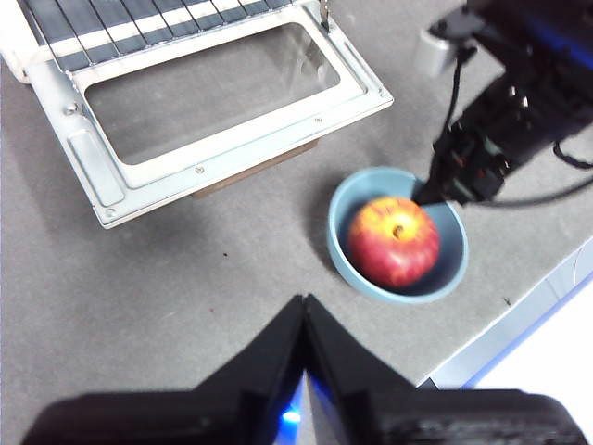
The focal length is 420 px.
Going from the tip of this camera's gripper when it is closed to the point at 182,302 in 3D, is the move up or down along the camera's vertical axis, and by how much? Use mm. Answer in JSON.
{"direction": "down", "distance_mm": 36}

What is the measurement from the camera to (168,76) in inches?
16.82

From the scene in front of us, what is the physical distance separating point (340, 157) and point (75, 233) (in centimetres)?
25.4

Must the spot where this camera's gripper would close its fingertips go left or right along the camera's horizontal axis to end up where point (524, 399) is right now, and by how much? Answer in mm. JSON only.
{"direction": "right", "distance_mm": 28}

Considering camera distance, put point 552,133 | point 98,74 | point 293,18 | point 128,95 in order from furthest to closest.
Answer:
point 293,18, point 128,95, point 98,74, point 552,133

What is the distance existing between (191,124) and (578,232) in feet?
1.394

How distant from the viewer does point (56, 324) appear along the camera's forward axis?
0.323 metres

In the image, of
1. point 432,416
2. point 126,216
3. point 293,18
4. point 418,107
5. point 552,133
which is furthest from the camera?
point 418,107

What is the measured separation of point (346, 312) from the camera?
0.373m

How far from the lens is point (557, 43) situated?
236 millimetres

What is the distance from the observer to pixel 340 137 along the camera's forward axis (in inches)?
17.43

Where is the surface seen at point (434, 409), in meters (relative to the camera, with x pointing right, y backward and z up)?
(0.017, -0.054, -0.024)

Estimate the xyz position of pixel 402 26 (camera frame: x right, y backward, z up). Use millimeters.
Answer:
(122, -522, 243)

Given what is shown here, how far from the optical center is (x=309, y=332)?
106 millimetres

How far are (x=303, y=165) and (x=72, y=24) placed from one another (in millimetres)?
228

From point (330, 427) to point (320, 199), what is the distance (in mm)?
332

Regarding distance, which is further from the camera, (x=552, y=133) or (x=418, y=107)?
(x=418, y=107)

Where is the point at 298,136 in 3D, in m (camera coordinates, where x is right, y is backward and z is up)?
(-0.004, -0.378, 0.078)

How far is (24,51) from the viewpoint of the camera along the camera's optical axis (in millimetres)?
338

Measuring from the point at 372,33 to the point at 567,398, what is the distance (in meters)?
0.436

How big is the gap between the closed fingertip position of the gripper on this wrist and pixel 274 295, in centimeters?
24.7

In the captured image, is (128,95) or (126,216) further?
(128,95)

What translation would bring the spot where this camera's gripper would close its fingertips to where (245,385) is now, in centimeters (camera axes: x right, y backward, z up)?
(-1.2, 4.3, -0.1)

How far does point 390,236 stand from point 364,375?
0.848ft

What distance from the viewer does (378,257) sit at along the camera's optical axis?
33.5 centimetres

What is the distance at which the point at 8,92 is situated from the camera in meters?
0.386
